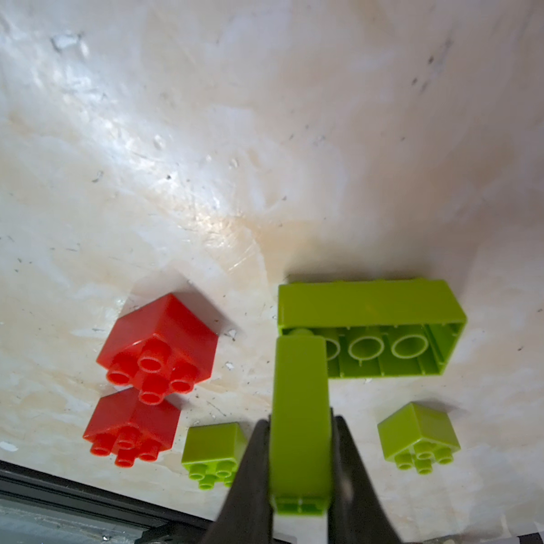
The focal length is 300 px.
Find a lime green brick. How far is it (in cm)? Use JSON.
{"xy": [299, 377], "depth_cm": 8.5}
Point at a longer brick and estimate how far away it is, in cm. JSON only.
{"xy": [370, 306], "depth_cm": 10.4}
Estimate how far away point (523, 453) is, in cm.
23.2
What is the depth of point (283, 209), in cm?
10.1
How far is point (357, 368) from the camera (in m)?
0.12
